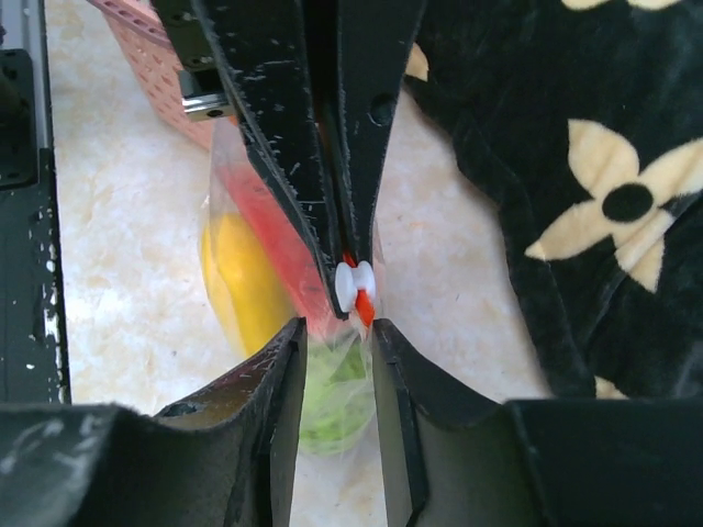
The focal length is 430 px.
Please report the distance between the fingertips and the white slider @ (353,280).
~0.6 inches
